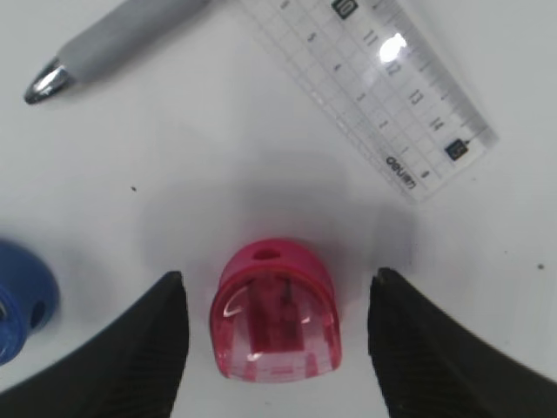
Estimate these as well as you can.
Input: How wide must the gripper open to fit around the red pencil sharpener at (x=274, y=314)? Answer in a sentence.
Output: The real-world width of the red pencil sharpener at (x=274, y=314) is close to 3.5 cm.
